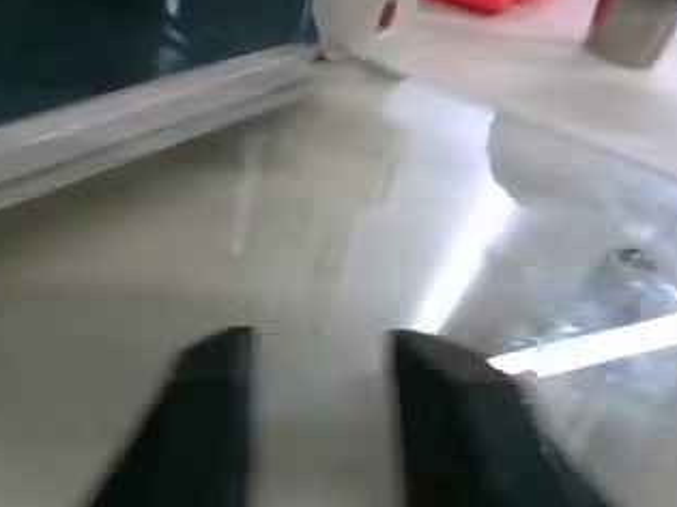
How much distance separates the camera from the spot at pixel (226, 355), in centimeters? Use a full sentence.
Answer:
The spot at pixel (226, 355) has a depth from the camera of 8.4 centimeters.
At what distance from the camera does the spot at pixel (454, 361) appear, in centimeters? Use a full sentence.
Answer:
The z-distance from the camera to the spot at pixel (454, 361) is 8.7 centimeters.
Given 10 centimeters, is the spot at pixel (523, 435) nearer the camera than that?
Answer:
yes
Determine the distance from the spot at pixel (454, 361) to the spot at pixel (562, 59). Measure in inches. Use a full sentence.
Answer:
Measured in 3D, the distance from the spot at pixel (454, 361) to the spot at pixel (562, 59) is 17.6 inches.
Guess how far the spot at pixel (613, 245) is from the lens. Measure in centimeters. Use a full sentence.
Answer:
The camera is separated from the spot at pixel (613, 245) by 28.7 centimeters.
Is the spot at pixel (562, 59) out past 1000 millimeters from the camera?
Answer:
no
